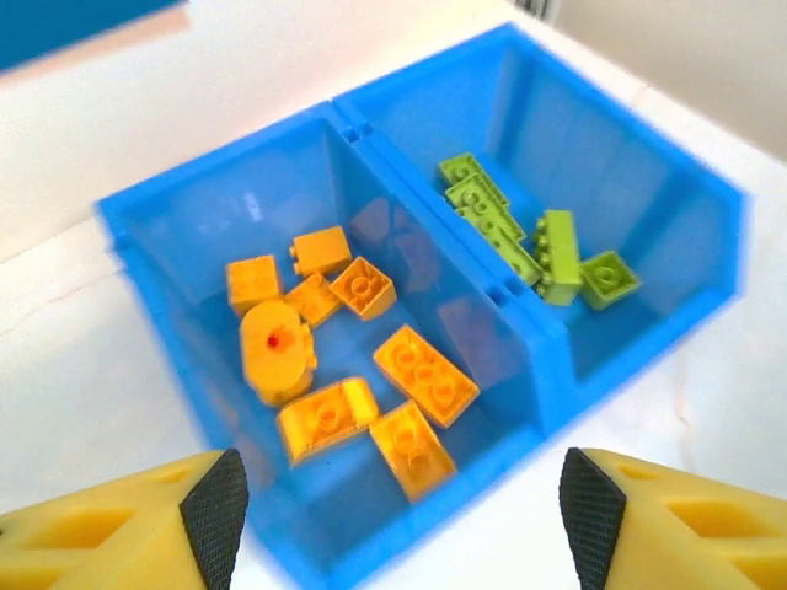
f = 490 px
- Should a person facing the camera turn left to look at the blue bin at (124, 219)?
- No
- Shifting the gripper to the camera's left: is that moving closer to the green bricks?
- No
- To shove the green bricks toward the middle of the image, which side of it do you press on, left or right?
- Right
